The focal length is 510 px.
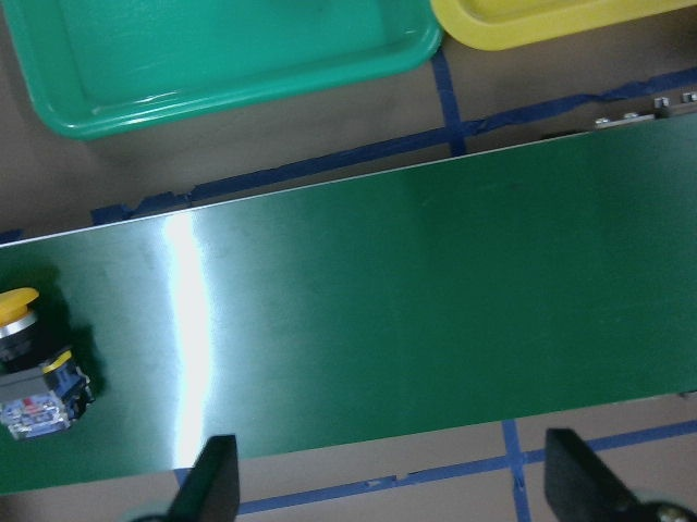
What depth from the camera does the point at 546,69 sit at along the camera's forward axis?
0.314m

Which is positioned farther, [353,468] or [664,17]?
[353,468]

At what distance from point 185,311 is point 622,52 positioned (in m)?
0.305

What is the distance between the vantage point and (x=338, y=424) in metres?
0.293

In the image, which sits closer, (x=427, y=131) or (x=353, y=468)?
(x=427, y=131)

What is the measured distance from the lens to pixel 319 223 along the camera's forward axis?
0.270 meters

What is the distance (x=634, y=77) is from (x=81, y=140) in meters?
0.344

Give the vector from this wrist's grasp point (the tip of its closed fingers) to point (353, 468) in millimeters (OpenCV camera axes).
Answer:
(-10, 97, 217)

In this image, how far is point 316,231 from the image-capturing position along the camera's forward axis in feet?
0.891

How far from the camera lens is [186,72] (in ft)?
1.049

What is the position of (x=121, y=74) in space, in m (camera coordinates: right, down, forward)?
(-0.146, -0.119, 0.321)

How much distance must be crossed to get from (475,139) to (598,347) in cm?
14.5

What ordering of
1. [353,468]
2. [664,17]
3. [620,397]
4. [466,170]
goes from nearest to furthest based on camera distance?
[466,170], [620,397], [664,17], [353,468]

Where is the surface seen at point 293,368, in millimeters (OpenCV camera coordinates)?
(-33, 61, 288)

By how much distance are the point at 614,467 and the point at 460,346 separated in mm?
191

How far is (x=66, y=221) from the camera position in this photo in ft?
1.127

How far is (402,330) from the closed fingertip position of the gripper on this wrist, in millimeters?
124

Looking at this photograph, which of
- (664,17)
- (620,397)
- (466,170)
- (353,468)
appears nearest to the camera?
(466,170)

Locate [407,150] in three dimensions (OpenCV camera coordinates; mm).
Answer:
(37, -71, 327)

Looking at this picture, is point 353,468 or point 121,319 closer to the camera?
point 121,319

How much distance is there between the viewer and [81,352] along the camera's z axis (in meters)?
0.292

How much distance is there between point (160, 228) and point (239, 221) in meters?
0.043

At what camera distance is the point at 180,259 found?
27.8cm

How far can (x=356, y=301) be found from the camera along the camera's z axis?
279 millimetres

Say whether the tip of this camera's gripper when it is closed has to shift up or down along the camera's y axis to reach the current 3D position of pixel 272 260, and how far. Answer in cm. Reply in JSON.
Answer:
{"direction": "up", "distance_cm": 5.8}

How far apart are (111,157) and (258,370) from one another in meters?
0.174

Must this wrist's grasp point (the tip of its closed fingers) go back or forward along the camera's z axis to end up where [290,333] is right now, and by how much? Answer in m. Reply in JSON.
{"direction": "forward", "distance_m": 0.124}
